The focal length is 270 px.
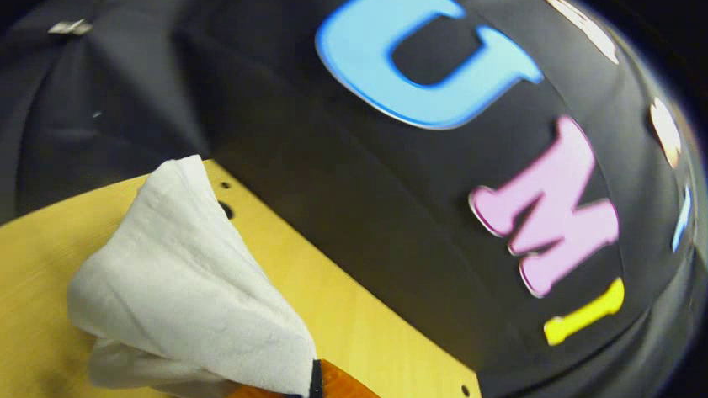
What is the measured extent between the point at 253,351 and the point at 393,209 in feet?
1.249

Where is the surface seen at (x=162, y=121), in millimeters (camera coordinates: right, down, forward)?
(-374, -202, 430)

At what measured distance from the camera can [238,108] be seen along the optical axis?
42.0cm

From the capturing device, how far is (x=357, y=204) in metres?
0.470

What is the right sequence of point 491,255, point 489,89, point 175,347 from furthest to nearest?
point 491,255 → point 489,89 → point 175,347

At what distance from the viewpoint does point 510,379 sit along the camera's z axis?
1.929 ft

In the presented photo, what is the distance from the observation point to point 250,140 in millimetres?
450

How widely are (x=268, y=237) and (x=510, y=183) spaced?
44.9 cm

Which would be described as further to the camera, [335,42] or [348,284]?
[348,284]

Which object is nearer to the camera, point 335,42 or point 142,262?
point 142,262

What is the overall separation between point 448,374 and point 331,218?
1.886ft

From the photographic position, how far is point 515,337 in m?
0.531

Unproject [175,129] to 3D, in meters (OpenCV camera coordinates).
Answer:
(-0.356, -0.184, 0.455)

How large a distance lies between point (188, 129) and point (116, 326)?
1.668 feet

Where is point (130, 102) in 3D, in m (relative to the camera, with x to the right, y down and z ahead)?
(-0.424, -0.252, 0.370)

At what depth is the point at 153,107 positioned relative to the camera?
1.322 feet

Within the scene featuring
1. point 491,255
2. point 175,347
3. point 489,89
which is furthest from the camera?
point 491,255

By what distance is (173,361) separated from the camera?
0.258 feet

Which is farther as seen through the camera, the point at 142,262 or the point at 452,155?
the point at 452,155

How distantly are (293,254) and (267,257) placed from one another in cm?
7.5

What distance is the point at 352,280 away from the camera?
1.926 ft

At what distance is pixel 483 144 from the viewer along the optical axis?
14.39 inches

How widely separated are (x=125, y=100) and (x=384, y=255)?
64.2cm
